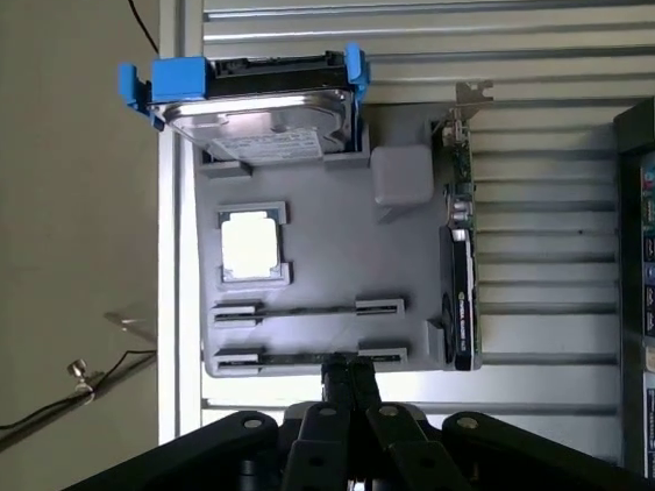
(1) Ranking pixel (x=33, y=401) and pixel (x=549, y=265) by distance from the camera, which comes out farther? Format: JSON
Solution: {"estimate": "pixel (x=33, y=401)"}
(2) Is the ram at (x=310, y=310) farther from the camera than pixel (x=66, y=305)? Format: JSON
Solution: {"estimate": false}
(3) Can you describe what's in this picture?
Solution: A black robot gripper reaches over a grey board fitted with computer parts, including a hard drive in a blue bracket, a square chip and an upright expansion card, on a ribbed metal surface.
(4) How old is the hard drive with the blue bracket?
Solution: Can't tell from the photo
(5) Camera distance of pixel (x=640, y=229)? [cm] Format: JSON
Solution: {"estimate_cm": 33.4}
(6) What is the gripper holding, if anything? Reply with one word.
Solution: Unclear
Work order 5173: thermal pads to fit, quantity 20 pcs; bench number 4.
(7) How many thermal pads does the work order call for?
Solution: 20 pcs
